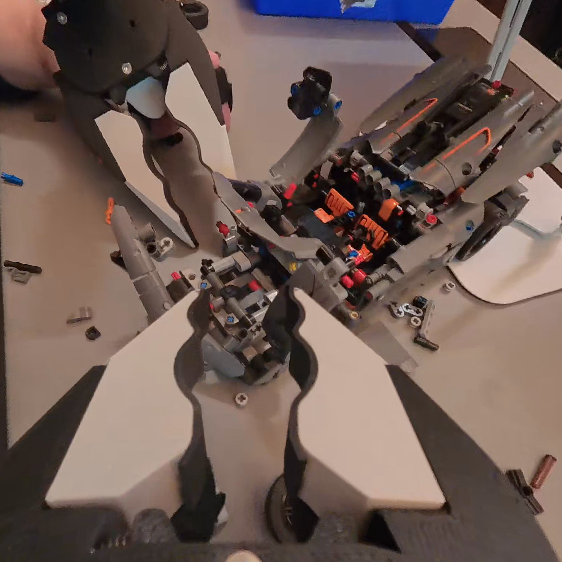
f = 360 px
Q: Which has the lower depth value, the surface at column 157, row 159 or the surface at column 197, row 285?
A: the surface at column 197, row 285
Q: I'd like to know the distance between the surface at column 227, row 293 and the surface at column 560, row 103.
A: 251 mm
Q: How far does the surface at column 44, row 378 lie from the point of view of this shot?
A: 198 mm
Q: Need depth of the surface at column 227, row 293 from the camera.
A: 227 mm
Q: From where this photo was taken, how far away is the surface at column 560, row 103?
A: 271 mm
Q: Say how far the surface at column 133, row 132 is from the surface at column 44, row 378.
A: 168 mm
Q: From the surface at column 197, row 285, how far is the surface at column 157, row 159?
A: 148 mm
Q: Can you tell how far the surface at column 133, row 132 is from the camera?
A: 244 mm
